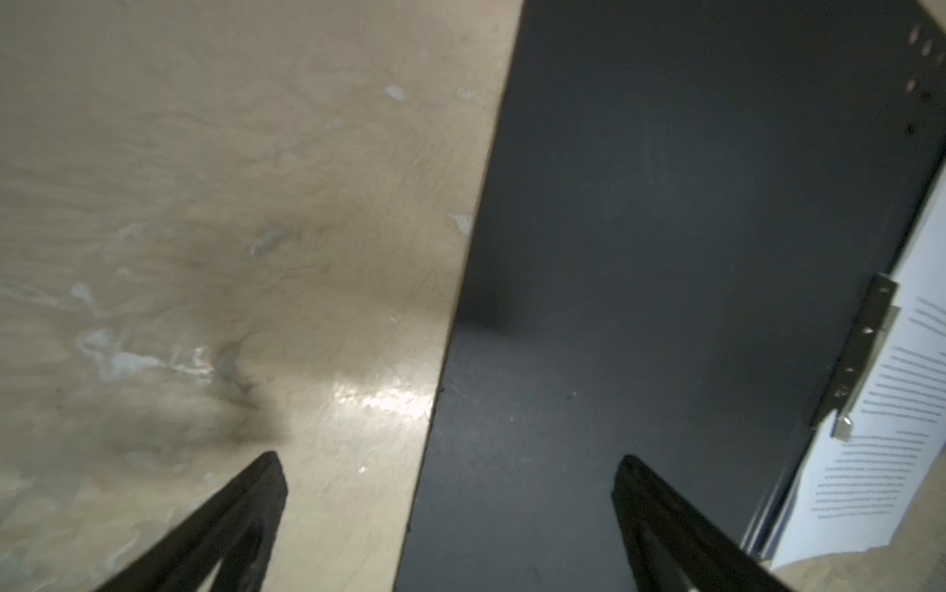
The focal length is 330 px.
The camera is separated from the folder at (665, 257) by 136 mm.
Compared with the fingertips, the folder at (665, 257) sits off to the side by 87 mm right.
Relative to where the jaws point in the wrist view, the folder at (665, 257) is 37 mm up.
